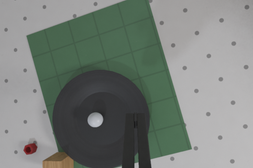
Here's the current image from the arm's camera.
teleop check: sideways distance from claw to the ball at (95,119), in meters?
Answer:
left by 0.070 meters
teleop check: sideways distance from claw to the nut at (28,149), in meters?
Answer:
left by 0.224 meters
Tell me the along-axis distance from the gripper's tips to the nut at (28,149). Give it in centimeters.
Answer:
2.5 centimeters
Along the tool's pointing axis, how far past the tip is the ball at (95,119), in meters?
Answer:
0.033 meters
